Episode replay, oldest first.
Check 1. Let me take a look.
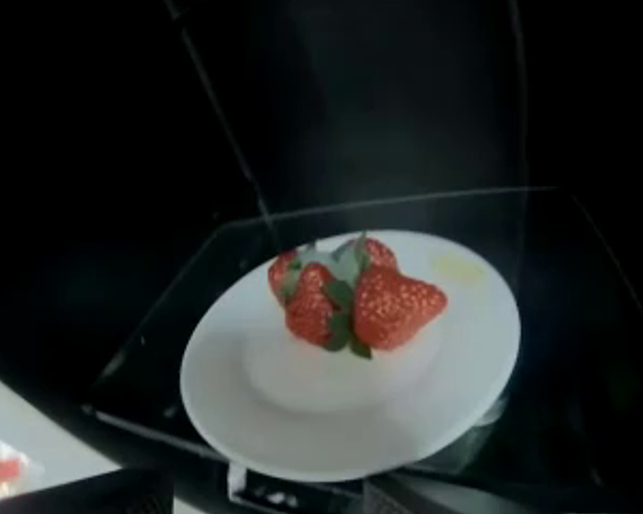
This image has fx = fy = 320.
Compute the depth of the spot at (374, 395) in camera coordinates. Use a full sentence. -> The distance from the camera to the spot at (374, 395) is 0.109 m.
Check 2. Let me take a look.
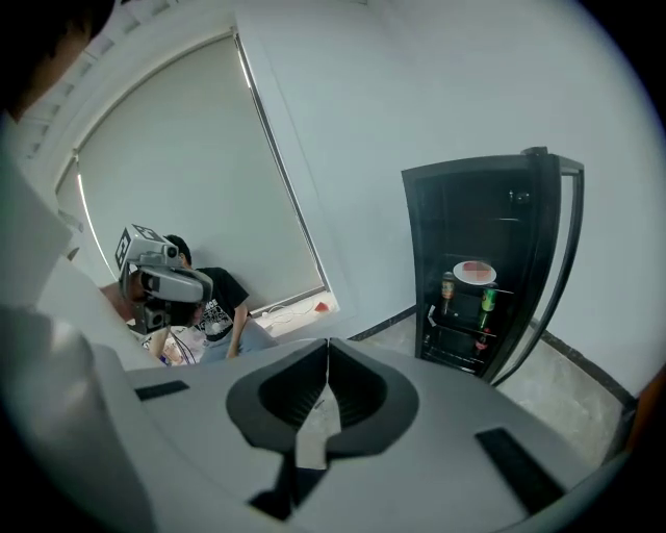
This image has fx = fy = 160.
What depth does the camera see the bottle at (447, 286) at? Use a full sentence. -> In camera coordinates, the bottle at (447, 286) has a depth of 0.633 m.
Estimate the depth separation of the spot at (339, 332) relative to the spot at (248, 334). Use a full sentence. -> Subtracting the depth of the spot at (248, 334) from that of the spot at (339, 332) gives 0.206 m.
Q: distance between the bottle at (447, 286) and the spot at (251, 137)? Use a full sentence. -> A string stretched from the bottle at (447, 286) to the spot at (251, 137) would measure 1.341 m.
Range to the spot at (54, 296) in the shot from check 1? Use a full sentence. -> The range from the camera to the spot at (54, 296) in the shot from check 1 is 0.159 m.
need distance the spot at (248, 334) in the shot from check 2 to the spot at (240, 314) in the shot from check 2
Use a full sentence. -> A string stretched from the spot at (248, 334) in the shot from check 2 to the spot at (240, 314) in the shot from check 2 would measure 0.129 m.
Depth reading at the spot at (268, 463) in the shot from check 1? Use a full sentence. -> The image puts the spot at (268, 463) in the shot from check 1 at a depth of 0.088 m.
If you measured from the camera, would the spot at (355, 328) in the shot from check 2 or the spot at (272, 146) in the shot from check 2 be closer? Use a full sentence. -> Of the two, the spot at (355, 328) in the shot from check 2 and the spot at (272, 146) in the shot from check 2, the one nearest the camera is the spot at (272, 146) in the shot from check 2.
